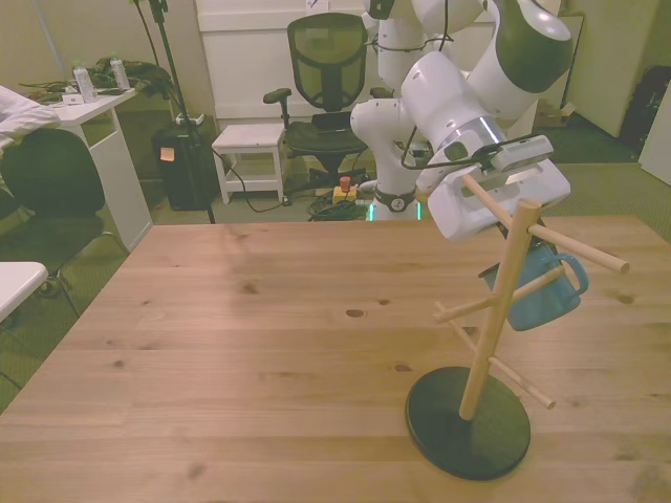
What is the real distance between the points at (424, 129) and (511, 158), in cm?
12.0
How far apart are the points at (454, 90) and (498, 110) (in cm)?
7.7
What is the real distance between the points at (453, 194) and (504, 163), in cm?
9.5
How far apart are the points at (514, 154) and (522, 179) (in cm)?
4.0
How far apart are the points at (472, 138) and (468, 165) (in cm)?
3.5
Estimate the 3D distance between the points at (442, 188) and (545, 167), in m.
0.17
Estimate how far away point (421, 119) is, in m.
0.56
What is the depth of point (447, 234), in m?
0.49
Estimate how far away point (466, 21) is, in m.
0.67
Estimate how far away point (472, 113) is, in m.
0.52
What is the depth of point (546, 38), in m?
0.49
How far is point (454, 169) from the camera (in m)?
0.49
